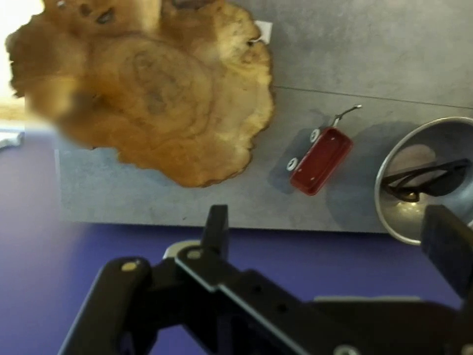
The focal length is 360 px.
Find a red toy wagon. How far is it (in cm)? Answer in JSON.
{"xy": [321, 163], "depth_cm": 53.2}
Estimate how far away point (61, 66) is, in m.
0.437
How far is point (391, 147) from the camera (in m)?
0.567
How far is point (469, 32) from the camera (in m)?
0.522
